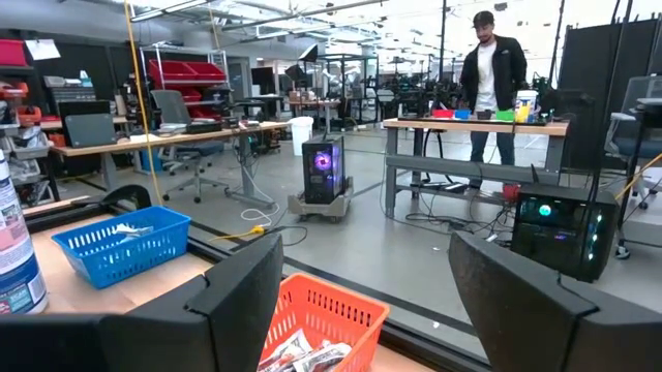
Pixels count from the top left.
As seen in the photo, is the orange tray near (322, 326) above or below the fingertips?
below
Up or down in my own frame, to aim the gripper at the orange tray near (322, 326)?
down
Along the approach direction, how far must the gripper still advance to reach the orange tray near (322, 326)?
0.174 meters
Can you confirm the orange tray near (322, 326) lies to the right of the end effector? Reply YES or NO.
NO
